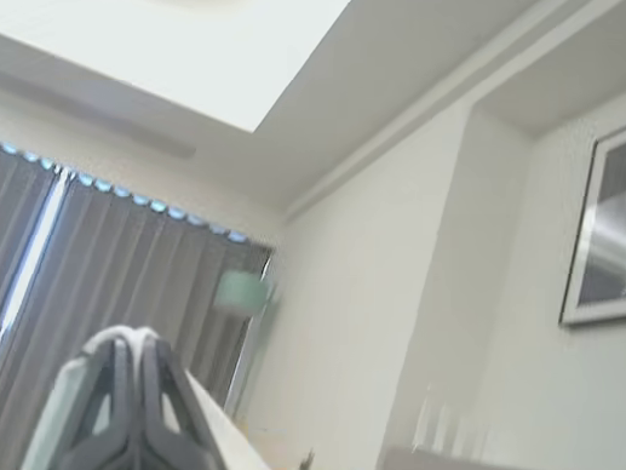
In this picture, how far from the camera is point (614, 194)? In m, please. Answer in JSON.

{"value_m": 1.99}

Give me the range from the camera to point (557, 259). In m, please. Answer in JSON.

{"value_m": 2.11}

Give me the depth of point (607, 348). In m, please. Answer in JSON.

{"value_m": 1.78}

How far away does point (289, 428) sit from the point where this was shot? In m, please. Answer in JSON.

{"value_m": 2.64}

Who's closer to the camera, point (597, 442) or point (483, 59)? Answer in JSON.

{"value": "point (597, 442)"}

Point (614, 194) is how far from point (308, 361)? In m, please. Answer in JSON.

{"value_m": 1.34}

Can you tell how far point (308, 361) is from the camera? In m, please. Answer in JSON.

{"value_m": 2.78}

